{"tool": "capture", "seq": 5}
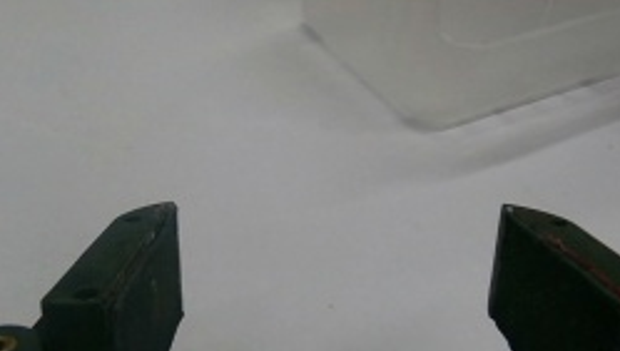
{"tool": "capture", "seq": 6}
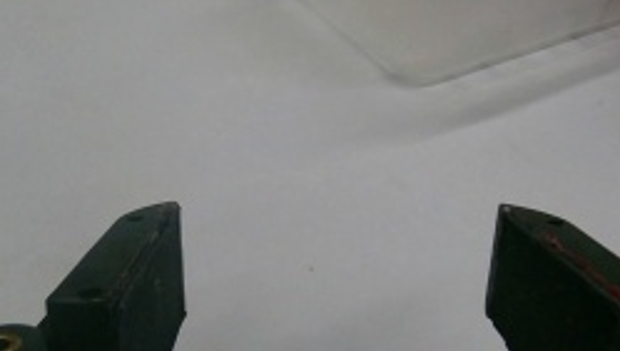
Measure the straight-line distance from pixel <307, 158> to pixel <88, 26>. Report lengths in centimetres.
13 cm
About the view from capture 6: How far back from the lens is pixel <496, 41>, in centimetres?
27 cm
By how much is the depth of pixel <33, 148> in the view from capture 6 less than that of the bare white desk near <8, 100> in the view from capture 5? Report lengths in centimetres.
5 cm
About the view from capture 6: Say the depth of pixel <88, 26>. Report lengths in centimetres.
26 cm
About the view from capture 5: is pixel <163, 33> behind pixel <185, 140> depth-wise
Yes
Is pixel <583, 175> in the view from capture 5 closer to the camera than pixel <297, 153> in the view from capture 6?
No
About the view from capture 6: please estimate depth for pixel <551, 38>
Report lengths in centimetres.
30 cm
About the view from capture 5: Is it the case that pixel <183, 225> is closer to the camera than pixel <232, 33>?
Yes
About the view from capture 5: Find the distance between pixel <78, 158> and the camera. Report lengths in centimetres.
23 cm
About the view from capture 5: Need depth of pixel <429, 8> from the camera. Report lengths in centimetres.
23 cm
